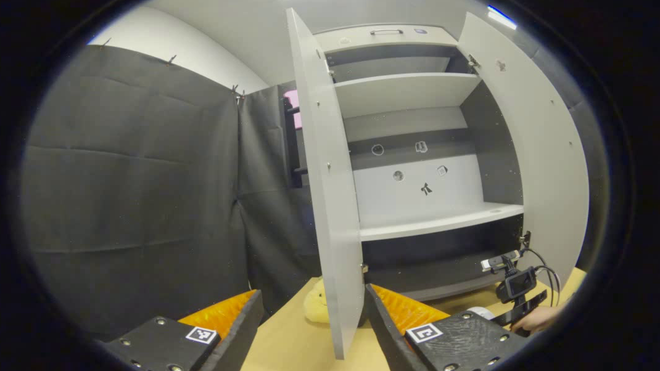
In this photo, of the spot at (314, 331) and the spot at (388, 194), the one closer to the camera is the spot at (314, 331).
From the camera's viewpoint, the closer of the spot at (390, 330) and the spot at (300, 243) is the spot at (390, 330).
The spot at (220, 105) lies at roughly 1090 millimeters from the camera.
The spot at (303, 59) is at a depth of 246 millimeters.
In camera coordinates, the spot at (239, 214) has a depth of 983 millimeters.
